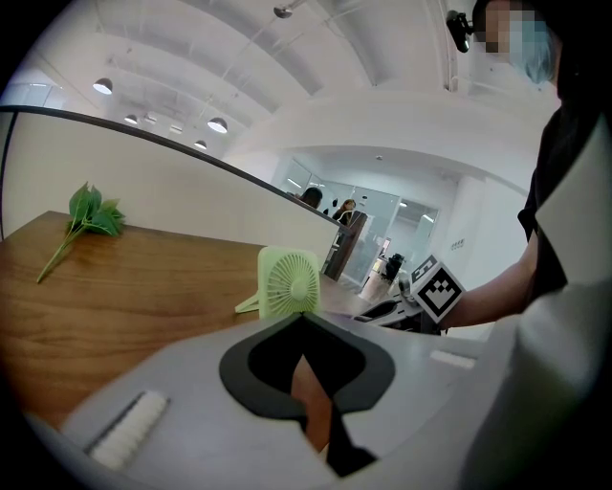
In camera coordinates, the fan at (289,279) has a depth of 0.7 ft.
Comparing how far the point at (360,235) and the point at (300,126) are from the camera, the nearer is the point at (300,126).
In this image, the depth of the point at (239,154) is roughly 13.8 ft.
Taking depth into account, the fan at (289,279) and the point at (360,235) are 12.3 ft apart.
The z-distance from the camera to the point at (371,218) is 11.5 ft.
